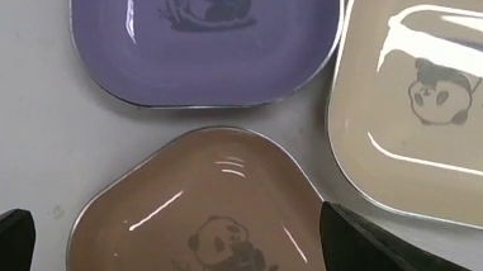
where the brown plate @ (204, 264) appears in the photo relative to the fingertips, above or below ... below
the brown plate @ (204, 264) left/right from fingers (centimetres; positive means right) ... 1.2
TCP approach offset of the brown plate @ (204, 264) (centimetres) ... 5.9
